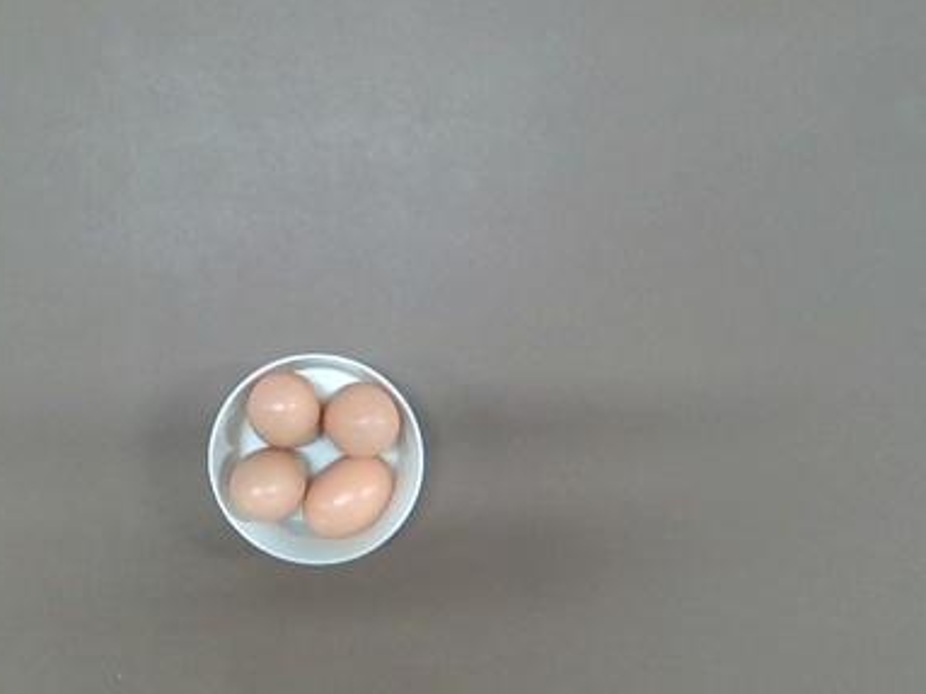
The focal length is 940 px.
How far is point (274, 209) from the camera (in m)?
0.545
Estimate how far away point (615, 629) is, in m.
0.580
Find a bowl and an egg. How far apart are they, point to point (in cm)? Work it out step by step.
Bowl: at (286, 540), depth ≈ 53.0 cm
Egg: at (349, 492), depth ≈ 51.9 cm
Offset across the image ≈ 4.6 cm
Depth offset = 53.0 - 51.9 = 1.1 cm
Distance = √(offset across the image² + depth offset²) = √(4.6² + 1.1²) = 4.7 cm
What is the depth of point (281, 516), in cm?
52.2
